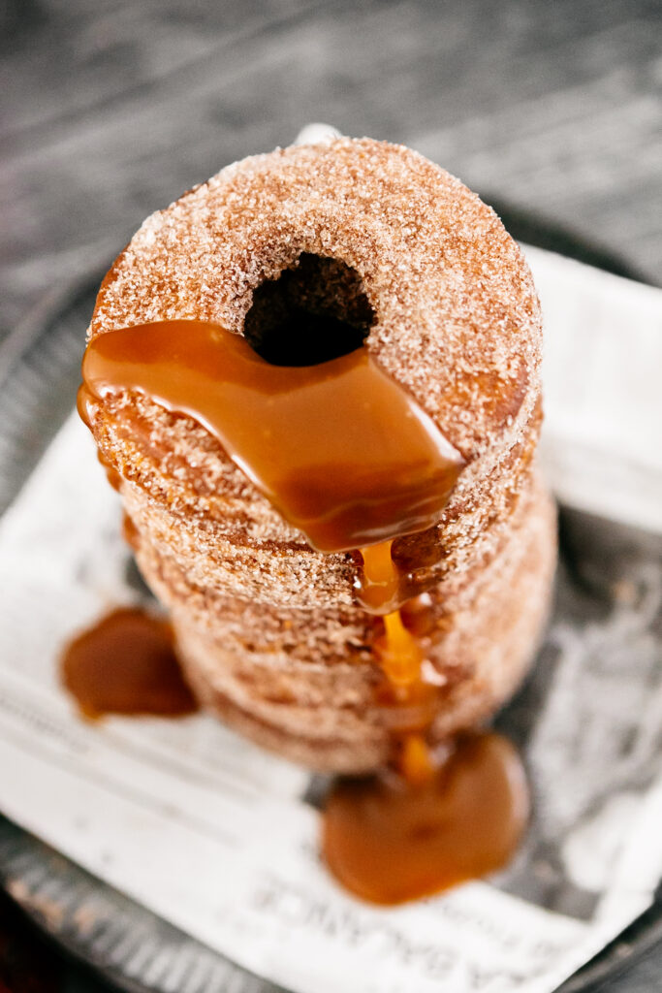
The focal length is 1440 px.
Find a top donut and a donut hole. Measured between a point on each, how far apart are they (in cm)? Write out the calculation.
Top donut: pixel (392, 253), depth ≈ 26.5 cm
Donut hole: pixel (308, 314), depth ≈ 28.7 cm
Gap in the image plane ≈ 1.8 cm
Depth gap = 28.7 - 26.5 = 2.2 cm
Total distance = sqrt(gap in the image plane^2 + depth gap^2) = sqrt(1.8^2 + 2.2^2) = 2.8 cm
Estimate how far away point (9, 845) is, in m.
0.378
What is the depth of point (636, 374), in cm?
37.7
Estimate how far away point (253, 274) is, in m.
0.271
